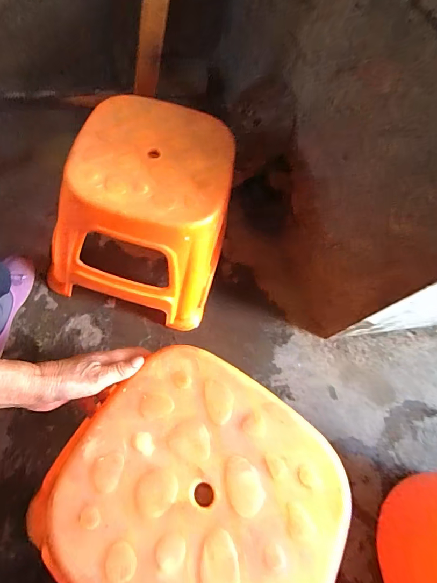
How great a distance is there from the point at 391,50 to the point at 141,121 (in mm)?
373

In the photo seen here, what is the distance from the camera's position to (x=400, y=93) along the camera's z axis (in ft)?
1.797

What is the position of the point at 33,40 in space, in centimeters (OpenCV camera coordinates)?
(-50.2, -68.2, 85.8)

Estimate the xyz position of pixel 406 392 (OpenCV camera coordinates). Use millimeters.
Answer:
(332, 175, 854)

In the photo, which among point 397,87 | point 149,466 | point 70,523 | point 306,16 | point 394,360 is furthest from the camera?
point 394,360

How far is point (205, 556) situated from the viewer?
37.9cm

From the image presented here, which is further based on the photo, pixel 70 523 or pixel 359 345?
pixel 359 345

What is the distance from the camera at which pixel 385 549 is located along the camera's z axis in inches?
27.35

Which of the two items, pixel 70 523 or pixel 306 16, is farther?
pixel 306 16

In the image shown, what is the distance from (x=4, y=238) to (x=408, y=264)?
0.748 meters

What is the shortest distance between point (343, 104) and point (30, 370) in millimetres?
623

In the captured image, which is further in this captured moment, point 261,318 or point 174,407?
point 261,318

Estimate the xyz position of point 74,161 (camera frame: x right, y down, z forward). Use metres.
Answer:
(-0.219, -0.196, 0.510)

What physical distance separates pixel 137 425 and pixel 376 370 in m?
0.582

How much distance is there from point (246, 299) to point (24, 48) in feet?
2.889

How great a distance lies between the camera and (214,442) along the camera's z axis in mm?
417

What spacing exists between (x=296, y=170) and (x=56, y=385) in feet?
2.144

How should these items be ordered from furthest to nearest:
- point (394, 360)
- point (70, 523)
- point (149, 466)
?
1. point (394, 360)
2. point (149, 466)
3. point (70, 523)

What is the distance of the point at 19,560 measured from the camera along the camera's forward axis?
0.573m

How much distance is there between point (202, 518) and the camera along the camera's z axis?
1.275ft

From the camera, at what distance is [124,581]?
348mm

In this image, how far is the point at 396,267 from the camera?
635 millimetres

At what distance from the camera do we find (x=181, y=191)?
0.544 metres
